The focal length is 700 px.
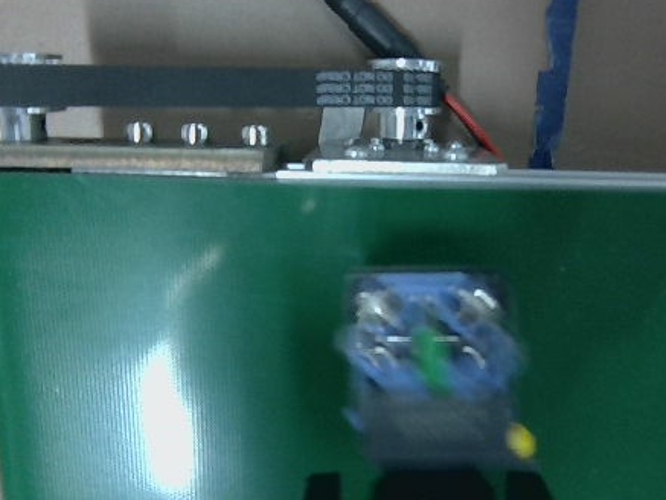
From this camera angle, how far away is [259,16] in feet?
0.741

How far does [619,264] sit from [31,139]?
0.145 metres

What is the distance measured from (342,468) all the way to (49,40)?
16.3cm

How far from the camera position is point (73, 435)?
0.187 m

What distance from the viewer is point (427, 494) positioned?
0.151 m

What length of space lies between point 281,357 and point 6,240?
0.072 meters

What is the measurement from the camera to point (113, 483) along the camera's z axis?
0.190 meters

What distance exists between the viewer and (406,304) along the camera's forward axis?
0.535ft

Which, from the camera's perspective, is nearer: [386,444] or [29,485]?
[386,444]

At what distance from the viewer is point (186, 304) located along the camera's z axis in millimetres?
178

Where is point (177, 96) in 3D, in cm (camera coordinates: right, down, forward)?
(-3.8, -3.8, 17.6)

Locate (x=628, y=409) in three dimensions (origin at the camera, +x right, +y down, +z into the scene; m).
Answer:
(0.076, 0.041, 0.177)

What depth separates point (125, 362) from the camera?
182 millimetres

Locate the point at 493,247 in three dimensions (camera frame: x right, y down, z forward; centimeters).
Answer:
(3.9, -0.1, 17.0)

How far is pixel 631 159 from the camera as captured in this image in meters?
0.229

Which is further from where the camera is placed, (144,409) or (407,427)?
(144,409)

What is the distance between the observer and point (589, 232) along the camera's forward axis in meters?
0.167

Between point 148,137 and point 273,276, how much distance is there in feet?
0.150

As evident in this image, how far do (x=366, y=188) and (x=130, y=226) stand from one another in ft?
0.190

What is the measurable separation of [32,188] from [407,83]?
0.097 metres

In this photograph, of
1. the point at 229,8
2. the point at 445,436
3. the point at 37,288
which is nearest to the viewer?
the point at 445,436

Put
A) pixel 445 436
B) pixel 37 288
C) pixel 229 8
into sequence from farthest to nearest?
pixel 229 8 → pixel 37 288 → pixel 445 436

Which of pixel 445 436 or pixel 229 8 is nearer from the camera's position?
pixel 445 436
